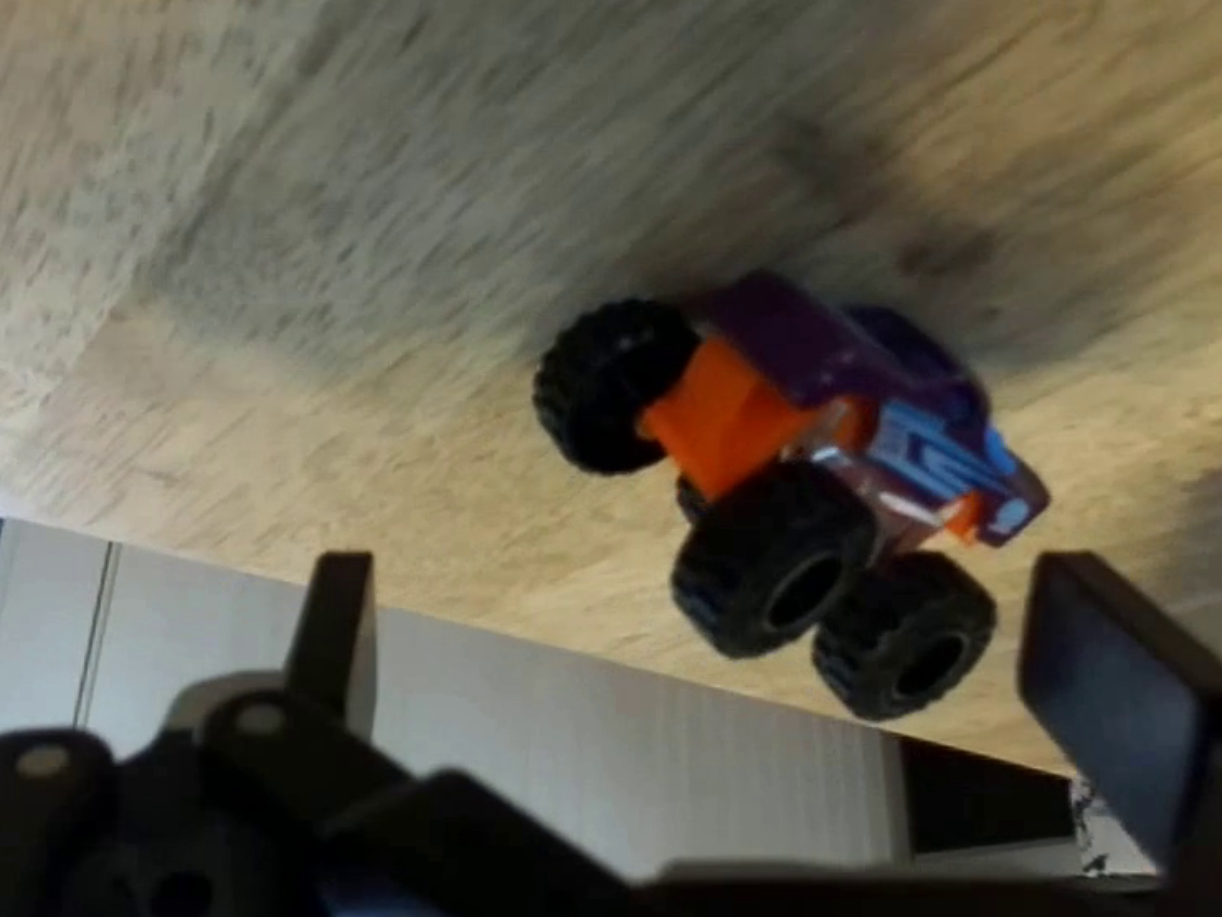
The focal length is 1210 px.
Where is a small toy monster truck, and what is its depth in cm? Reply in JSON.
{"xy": [809, 408], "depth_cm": 16.4}
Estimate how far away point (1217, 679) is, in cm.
12.6
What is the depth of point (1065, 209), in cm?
16.2
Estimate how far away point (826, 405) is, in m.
0.164
